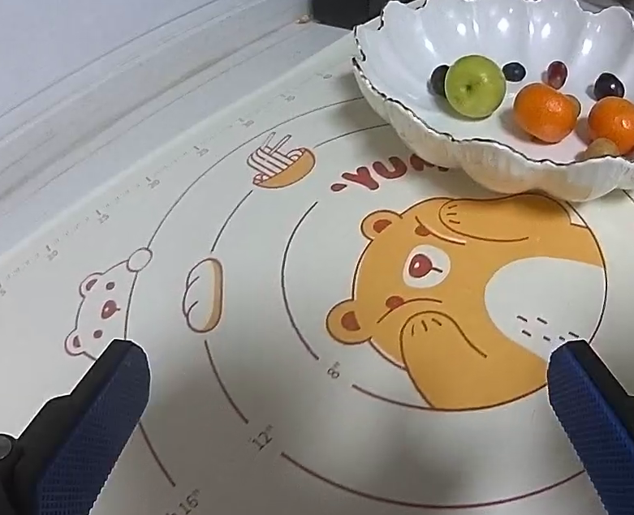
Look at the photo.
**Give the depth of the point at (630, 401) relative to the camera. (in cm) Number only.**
8.1

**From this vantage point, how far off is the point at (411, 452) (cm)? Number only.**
21.7

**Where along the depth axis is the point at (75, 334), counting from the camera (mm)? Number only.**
288

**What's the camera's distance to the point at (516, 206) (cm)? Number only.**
31.2

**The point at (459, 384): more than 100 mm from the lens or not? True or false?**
true

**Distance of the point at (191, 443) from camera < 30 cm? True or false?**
true

